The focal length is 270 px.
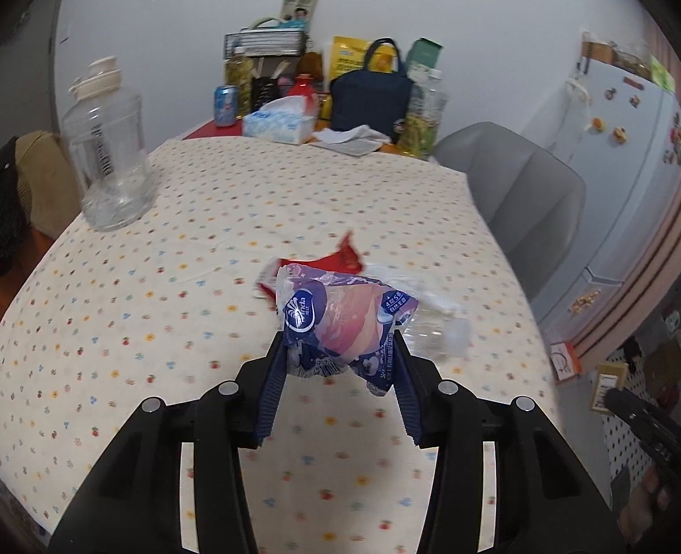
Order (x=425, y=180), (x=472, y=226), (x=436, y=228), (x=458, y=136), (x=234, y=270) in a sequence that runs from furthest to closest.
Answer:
(x=458, y=136) > (x=425, y=180) > (x=472, y=226) > (x=436, y=228) > (x=234, y=270)

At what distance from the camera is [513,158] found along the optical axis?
0.585 m

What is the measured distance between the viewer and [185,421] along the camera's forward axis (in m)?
0.064

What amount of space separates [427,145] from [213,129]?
0.547 metres

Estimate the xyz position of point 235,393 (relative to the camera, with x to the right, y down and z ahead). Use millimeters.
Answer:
(-32, 36, 73)

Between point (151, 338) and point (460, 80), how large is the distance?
3.791 ft

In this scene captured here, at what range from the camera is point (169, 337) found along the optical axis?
0.621 feet

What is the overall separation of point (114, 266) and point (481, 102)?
1.211m

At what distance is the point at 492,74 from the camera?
2.308 feet

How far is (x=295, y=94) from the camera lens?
554 mm

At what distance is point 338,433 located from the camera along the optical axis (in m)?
0.166

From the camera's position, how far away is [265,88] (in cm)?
66.1

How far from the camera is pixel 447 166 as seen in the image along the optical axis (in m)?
0.675

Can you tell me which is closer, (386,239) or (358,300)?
(358,300)

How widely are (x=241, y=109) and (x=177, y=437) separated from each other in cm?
81.5

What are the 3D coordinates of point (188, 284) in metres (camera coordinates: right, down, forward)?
(-0.146, 0.008, 0.231)

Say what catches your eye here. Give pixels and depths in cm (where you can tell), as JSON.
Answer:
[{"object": "red wrapper", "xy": [346, 259]}, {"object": "dark blue bag", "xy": [370, 101], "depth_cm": 56.0}, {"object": "crushed clear plastic bottle", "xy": [433, 327]}, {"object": "dotted tablecloth", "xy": [118, 318], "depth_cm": 18.6}, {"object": "tissue box", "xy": [278, 123], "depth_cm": 47.9}, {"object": "large clear jar", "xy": [107, 151]}]

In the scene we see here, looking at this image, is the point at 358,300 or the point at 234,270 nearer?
the point at 358,300
